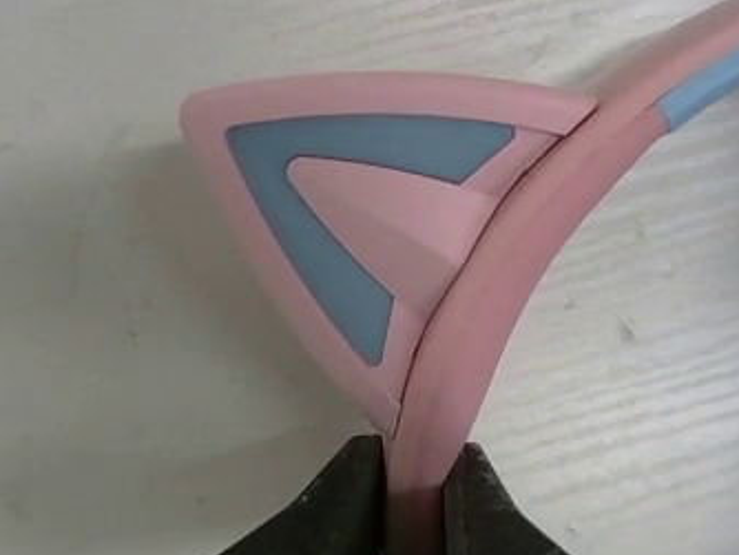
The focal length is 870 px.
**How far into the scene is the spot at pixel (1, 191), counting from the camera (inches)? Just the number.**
6.0

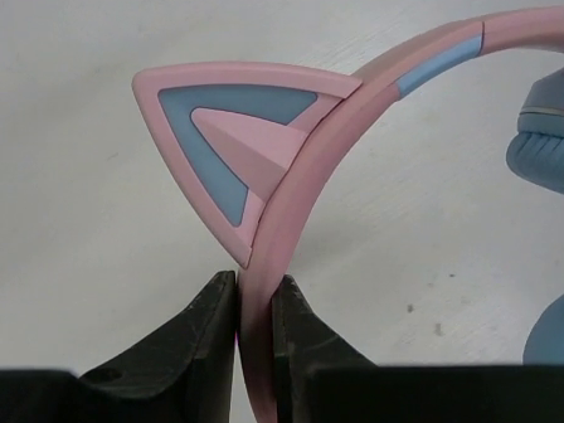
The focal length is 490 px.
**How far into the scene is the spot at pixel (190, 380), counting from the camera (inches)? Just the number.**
2.8

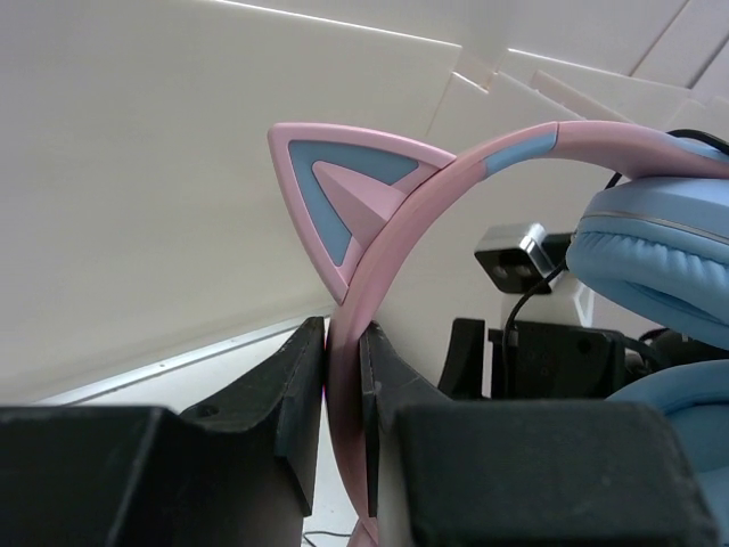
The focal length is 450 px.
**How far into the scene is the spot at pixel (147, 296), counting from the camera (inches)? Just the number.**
25.5

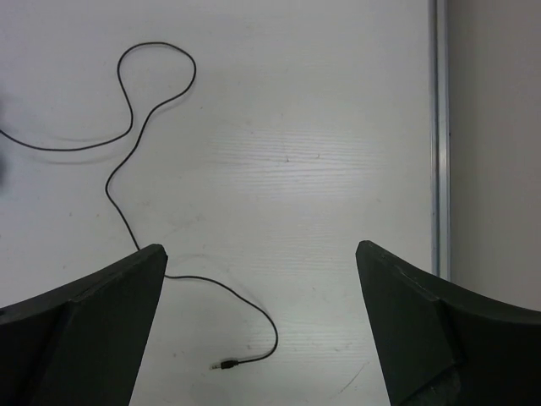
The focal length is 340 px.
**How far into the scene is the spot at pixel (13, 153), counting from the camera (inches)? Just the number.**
15.7

